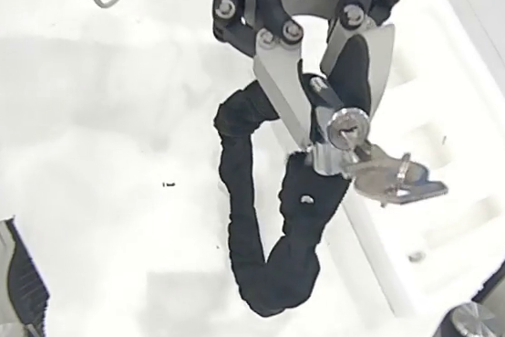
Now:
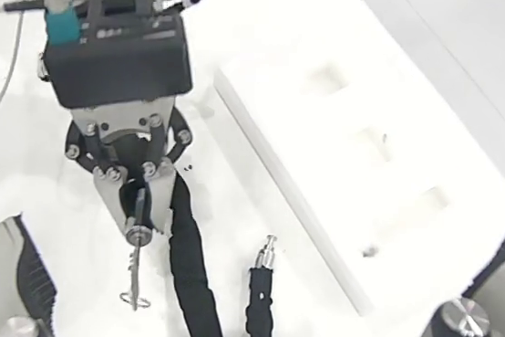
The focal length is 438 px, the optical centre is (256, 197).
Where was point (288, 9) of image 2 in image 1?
out of view
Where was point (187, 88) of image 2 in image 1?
moved
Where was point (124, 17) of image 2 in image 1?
moved
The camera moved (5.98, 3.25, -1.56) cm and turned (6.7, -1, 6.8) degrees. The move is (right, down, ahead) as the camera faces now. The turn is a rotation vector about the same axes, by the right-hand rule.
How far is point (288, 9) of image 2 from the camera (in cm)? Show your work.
Match in image 1: out of view, so can't triangulate
Estimated depth ≈ 54.7 cm
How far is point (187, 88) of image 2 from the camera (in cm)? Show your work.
Match in image 1: it moved, so can't triangulate
Estimated depth ≈ 22.1 cm
